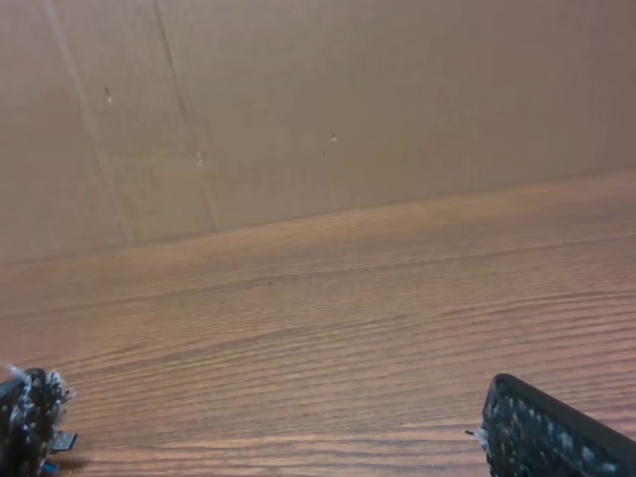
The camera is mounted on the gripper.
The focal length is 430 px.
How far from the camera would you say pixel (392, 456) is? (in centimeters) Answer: Close to 28.1 cm.
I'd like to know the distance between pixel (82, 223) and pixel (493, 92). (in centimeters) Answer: Looks like 62.2 cm.
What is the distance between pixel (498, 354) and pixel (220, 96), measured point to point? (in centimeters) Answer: It's about 44.9 cm.
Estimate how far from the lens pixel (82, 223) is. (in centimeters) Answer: The depth is 64.4 cm.
